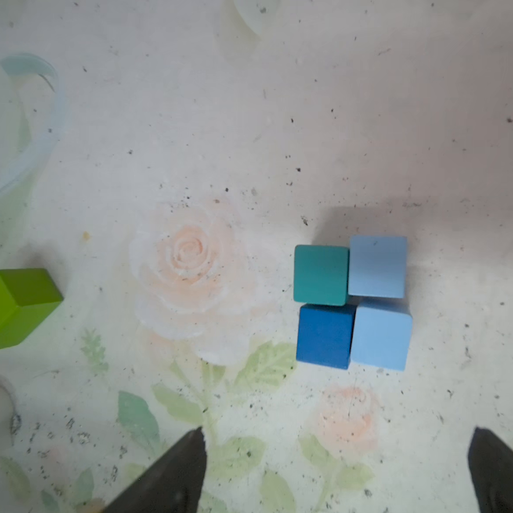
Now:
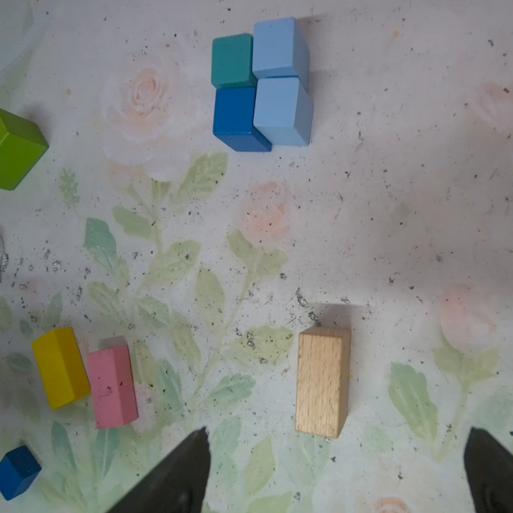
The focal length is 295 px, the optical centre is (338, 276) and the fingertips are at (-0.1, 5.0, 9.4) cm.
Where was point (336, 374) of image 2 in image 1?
out of view
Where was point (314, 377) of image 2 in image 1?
out of view
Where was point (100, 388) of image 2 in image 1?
out of view
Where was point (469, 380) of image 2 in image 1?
out of view
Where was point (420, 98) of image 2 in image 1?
out of view
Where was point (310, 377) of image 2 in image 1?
out of view
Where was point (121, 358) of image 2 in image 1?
out of view
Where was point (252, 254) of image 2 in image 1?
[330, 463]
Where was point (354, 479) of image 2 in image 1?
out of view
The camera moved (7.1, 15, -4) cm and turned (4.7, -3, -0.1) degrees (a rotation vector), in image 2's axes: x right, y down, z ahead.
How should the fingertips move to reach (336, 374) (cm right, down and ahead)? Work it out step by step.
Same point in image 1: out of view, so can't triangulate
Depth: about 18.4 cm
Right of the camera: about -0.1 cm
Down from the camera: about 5.7 cm
From the fingertips = (right, down, depth) - fingertips = (-0.1, 5.7, 18.4) - (-0.1, 5.0, 9.4) = (0.0, 0.7, 9.0) cm
Would closing now pinch that exact spot? no
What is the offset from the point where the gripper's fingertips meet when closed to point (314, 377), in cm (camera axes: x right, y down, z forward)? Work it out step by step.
Same point in image 1: out of view, so can't triangulate
Depth: about 18.7 cm
Right of the camera: about -1.5 cm
Down from the camera: about 6.0 cm
From the fingertips = (right, down, depth) - fingertips = (-1.5, 6.0, 18.7) - (-0.1, 5.0, 9.4) = (-1.4, 1.0, 9.3) cm
Would closing now pinch that exact spot? no
